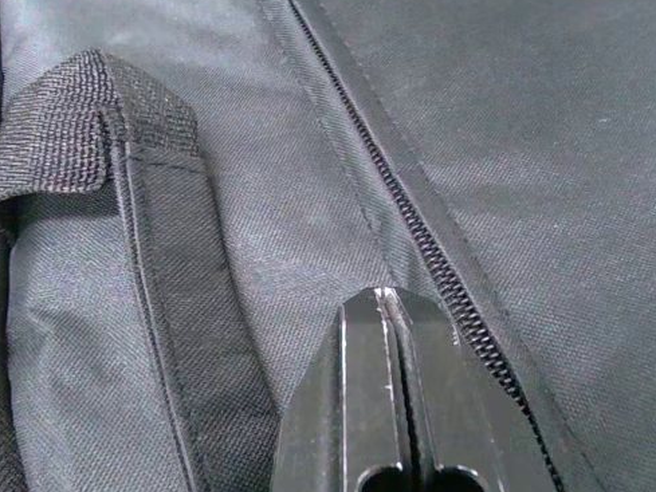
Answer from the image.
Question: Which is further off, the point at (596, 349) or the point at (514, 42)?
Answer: The point at (514, 42), I'd say.

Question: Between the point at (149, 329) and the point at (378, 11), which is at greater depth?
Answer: That's the point at (378, 11).

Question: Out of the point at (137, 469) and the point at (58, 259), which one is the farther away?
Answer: The point at (58, 259), by depth.

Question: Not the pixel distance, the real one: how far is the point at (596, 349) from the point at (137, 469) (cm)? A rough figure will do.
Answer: Around 8cm, point to point.

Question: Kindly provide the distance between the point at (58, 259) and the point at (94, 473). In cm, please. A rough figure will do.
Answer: Just about 5cm.

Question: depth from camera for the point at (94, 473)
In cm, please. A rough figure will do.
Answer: That's 8cm.

